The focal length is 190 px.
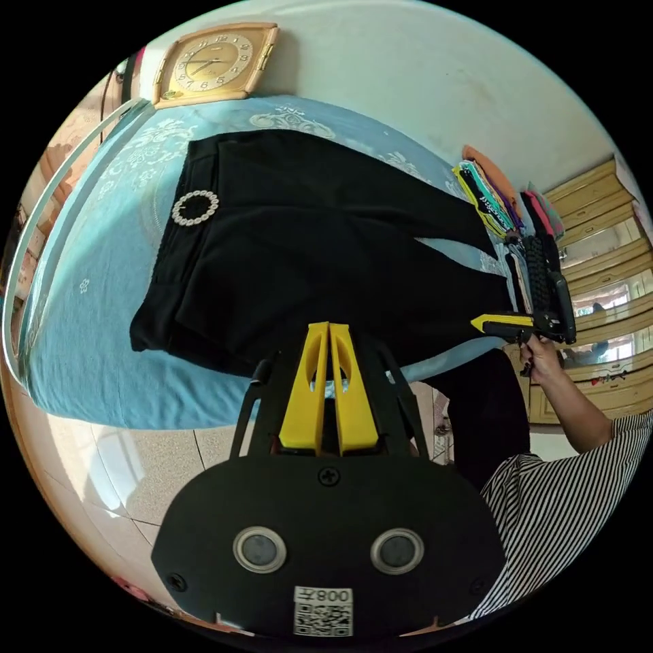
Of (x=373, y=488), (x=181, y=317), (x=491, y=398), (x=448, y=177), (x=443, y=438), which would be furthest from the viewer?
(x=443, y=438)

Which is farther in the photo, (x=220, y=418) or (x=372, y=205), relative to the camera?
(x=372, y=205)

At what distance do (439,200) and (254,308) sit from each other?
2.678 feet

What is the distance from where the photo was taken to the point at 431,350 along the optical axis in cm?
41.2

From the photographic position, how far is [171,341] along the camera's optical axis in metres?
0.230

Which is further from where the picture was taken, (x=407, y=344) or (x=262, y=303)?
(x=407, y=344)

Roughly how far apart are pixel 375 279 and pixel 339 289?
0.085 metres

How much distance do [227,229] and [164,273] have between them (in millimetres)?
131

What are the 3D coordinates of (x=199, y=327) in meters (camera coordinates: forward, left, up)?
(0.249, 0.195, 0.008)

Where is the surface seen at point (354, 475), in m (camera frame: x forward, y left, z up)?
(0.048, -0.007, -0.043)

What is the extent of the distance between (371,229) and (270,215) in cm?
22.3

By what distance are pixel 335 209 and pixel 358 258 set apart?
13.3 centimetres

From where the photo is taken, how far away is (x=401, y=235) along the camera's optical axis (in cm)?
42.8

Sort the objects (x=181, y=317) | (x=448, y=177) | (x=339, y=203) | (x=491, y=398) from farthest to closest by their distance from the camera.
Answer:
(x=448, y=177) → (x=491, y=398) → (x=339, y=203) → (x=181, y=317)

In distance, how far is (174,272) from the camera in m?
0.234

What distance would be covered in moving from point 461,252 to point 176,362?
0.864 meters

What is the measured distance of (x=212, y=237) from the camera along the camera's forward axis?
0.266 metres

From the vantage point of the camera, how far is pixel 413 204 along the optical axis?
1.649 feet

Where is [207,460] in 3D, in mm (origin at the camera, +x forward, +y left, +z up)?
(816, 702, -730)

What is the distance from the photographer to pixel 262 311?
0.292 m

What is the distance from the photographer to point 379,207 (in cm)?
43.0

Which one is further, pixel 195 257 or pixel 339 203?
pixel 339 203

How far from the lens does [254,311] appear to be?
0.287 metres
